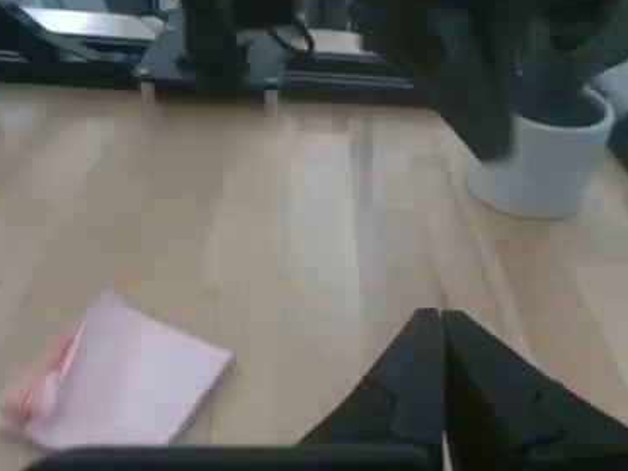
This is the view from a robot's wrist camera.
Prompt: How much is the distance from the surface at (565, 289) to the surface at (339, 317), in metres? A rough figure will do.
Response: 0.15 m

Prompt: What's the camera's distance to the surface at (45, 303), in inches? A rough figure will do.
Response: 13 in

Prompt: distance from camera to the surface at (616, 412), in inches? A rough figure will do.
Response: 10 in

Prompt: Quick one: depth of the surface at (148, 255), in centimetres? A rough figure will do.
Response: 35 cm

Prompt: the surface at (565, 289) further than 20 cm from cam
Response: Yes

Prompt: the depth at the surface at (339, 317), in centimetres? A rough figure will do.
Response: 31 cm

